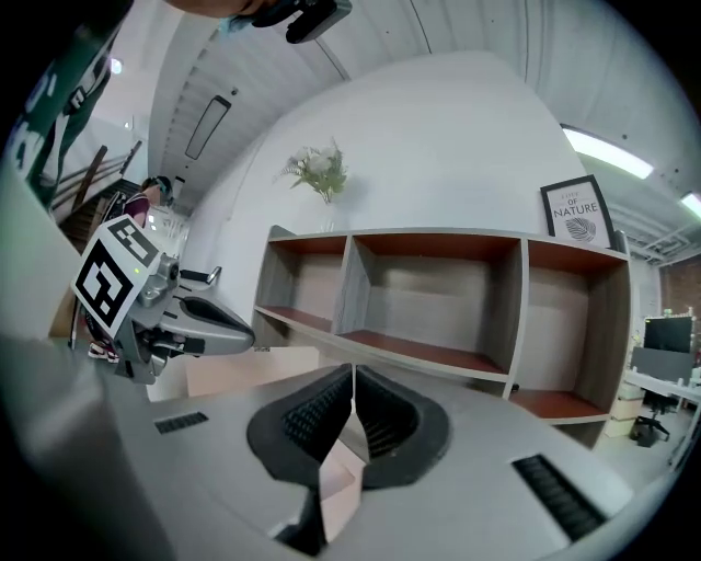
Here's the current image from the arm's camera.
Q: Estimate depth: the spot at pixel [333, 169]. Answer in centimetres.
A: Roughly 45.0 centimetres
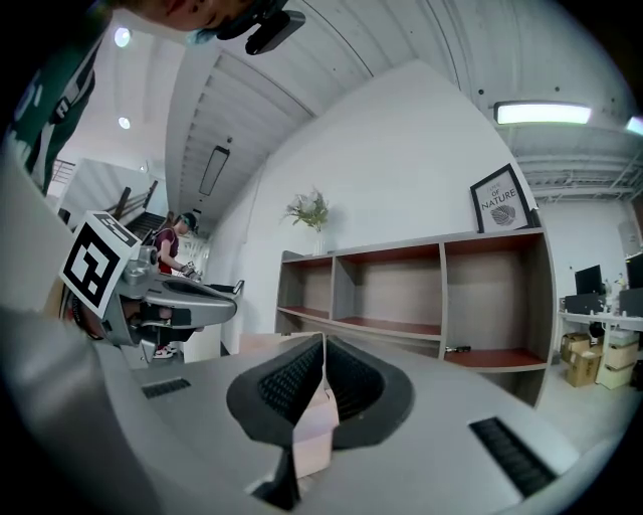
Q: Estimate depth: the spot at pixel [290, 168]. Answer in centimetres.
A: Roughly 126.4 centimetres
